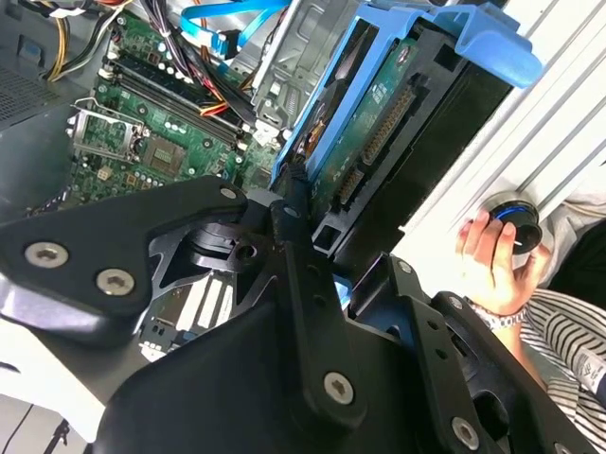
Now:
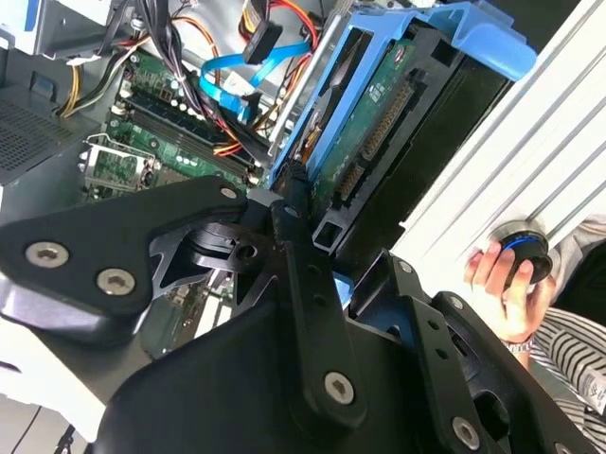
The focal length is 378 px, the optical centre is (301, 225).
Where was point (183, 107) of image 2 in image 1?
[170, 70]
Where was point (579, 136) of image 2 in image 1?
[568, 103]
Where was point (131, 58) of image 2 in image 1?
[117, 19]
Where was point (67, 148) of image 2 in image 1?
[54, 109]
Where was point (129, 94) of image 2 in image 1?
[116, 55]
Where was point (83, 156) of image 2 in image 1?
[71, 121]
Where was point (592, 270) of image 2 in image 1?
[586, 252]
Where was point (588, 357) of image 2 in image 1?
[582, 337]
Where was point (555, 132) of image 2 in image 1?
[544, 99]
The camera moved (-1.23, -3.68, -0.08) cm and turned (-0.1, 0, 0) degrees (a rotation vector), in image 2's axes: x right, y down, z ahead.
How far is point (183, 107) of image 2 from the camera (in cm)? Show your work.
In image 1: (170, 70)
Lens distortion: small
Corrected for the turn = (170, 70) rotated by (0.1, 0, 0) degrees = (170, 69)
Parallax in y = 69 - 107 = -38 px
Pixels from centre = 69 - 225 = -156 px
Depth = (focal length * move down - pixels from centre * move ahead) / parallax = (378 * (-3.68) - (-156) * (-0.08)) / (-38) = (-1391.04 - 12.48) / (-38) = -1403.52 / (-38) = 36.9 cm
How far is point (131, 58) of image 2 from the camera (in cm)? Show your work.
In image 1: (117, 19)
Lens distortion: small
Corrected for the turn = (117, 19) rotated by (0.1, 0, 0) degrees = (117, 18)
Parallax in y = 18 - 58 = -40 px
Pixels from centre = 18 - 225 = -207 px
Depth = (focal length * move down - pixels from centre * move ahead) / parallax = (378 * (-3.68) - (-207) * (-0.08)) / (-40) = (-1391.04 - 16.56) / (-40) = -1407.6 / (-40) = 35.2 cm
